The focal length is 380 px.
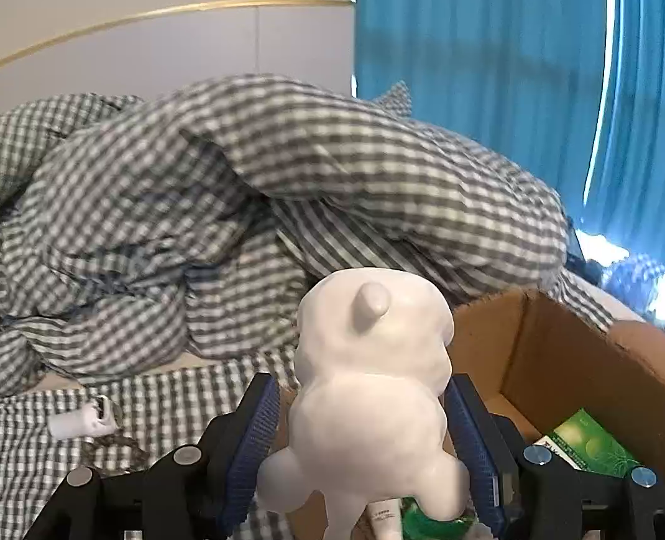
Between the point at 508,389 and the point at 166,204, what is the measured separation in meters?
0.44

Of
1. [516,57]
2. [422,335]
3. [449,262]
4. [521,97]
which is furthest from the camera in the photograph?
[521,97]

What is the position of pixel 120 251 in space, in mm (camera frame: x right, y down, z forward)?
(-255, -24, 412)

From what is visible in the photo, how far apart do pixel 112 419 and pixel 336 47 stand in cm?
125.7

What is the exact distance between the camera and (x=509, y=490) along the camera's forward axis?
62mm

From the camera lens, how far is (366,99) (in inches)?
53.32

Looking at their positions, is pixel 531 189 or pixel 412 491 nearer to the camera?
pixel 412 491

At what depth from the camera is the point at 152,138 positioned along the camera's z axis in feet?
1.15

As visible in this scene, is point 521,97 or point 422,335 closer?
point 422,335

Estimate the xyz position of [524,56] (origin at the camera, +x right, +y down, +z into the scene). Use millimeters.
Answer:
(880, -1023, 1443)

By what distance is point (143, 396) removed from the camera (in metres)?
0.43

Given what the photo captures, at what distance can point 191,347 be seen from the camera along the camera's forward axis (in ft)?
1.64

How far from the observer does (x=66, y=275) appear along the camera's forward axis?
1.322ft

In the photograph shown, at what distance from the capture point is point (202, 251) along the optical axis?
42.7 centimetres

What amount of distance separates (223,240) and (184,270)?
6.3 centimetres

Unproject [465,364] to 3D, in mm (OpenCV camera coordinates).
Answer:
(126, 90, 343)

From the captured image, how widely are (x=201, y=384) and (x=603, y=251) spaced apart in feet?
7.49

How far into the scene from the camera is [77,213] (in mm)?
365

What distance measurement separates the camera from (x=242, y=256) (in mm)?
479

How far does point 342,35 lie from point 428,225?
1.12 metres

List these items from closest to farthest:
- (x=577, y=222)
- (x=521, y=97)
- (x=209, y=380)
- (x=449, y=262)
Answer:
1. (x=449, y=262)
2. (x=209, y=380)
3. (x=521, y=97)
4. (x=577, y=222)

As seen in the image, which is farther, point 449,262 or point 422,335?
point 449,262

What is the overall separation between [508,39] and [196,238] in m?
1.68
